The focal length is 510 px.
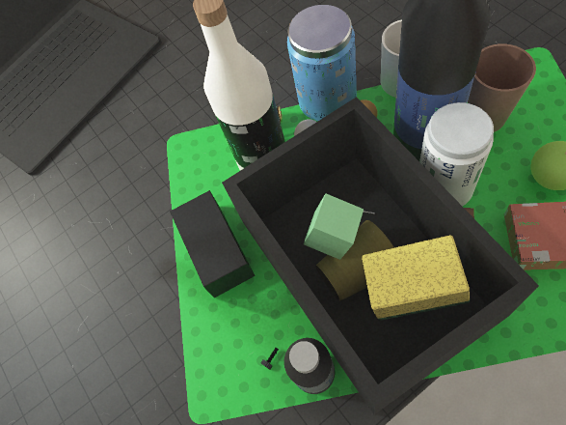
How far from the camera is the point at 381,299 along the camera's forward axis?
0.53 m

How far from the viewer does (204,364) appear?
2.103 feet

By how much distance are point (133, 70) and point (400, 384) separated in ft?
2.20

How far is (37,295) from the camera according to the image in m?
0.72

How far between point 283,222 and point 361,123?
173 mm

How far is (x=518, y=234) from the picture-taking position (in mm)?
620

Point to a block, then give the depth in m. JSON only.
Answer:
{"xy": [334, 226], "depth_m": 0.565}

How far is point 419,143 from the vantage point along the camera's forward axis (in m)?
0.67

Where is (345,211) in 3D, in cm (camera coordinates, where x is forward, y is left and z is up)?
(57.7, -7.1, 0.2)

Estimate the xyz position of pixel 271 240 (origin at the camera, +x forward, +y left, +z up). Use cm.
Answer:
(56.8, 1.3, -3.2)

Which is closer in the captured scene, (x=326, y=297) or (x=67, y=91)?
(x=326, y=297)

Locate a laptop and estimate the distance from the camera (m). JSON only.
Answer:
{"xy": [42, 62], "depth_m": 0.902}

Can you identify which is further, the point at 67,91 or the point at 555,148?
the point at 67,91

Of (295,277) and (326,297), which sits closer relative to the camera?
(295,277)

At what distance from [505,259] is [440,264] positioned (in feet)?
0.21

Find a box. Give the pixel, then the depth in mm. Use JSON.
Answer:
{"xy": [211, 244], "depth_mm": 654}

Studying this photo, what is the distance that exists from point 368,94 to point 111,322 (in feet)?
1.64

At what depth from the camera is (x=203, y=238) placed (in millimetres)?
660

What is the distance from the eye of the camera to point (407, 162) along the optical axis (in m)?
0.58

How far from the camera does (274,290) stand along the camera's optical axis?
669mm

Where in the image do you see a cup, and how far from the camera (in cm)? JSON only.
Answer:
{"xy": [501, 74], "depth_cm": 68.9}
